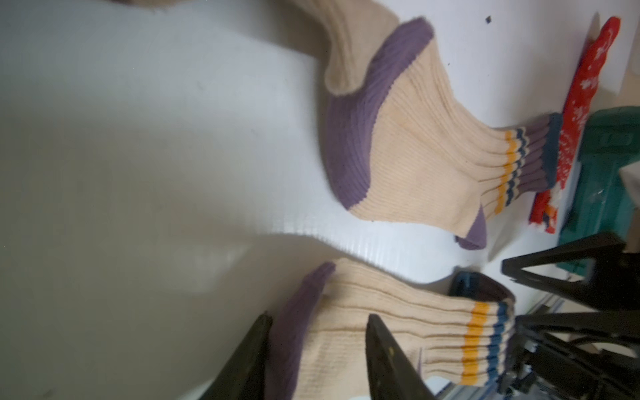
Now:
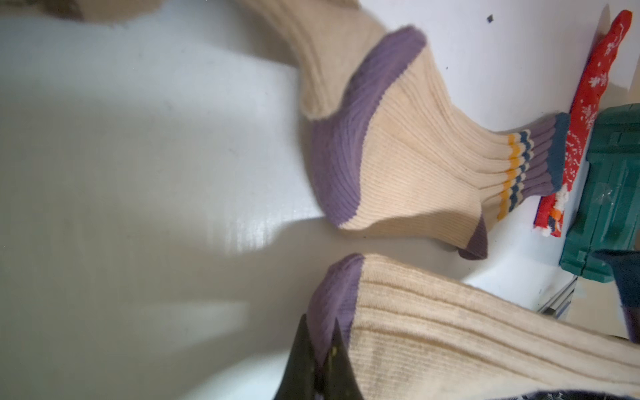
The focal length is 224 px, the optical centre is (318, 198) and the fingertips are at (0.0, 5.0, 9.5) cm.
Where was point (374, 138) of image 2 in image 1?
[382, 126]
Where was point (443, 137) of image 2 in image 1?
[445, 129]
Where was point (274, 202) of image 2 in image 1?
[290, 183]
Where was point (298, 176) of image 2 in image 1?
[312, 160]
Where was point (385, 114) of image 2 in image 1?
[393, 104]
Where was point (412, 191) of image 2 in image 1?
[416, 180]
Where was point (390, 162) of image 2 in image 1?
[396, 150]
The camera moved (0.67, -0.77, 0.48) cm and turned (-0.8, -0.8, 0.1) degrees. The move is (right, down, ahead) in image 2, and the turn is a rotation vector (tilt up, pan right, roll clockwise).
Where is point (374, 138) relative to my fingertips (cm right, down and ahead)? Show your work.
Same point in image 1: (382, 126)
Lens distortion: small, but non-square pixels can throw off triangulation
Estimated depth ≈ 9.0 cm
Right of the camera ≈ 2.2 cm
Down from the camera ≈ -2.2 cm
Offset = (right, down, depth) − fingertips = (2.2, -2.2, 9.0) − (0.0, 5.0, 9.5) = (2.2, -7.2, -0.5) cm
Between the fingers? no
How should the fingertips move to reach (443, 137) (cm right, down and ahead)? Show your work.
Same point in image 1: (445, 129)
Lens distortion: small
Corrected for the turn = (445, 129) rotated by (0.8, 0.8, -0.1) degrees = (450, 125)
Disparity in y = 125 − 137 = -12 px
Pixels from centre = 125 − 198 = -73 px
Depth = (focal length × move down − pixels from centre × move ahead) / disparity = (224 × (-0.77) − (-73) × 0.48) / (-12) = (-172.48 − (-35.04)) / (-12) = -137.44 / (-12) = 11.5 cm
Right of the camera ≈ 6.5 cm
Down from the camera ≈ -2.9 cm
Offset = (right, down, depth) − fingertips = (6.5, -2.9, 11.5) − (0.0, 5.0, 9.5) = (6.5, -7.9, 2.0) cm
Between the fingers? no
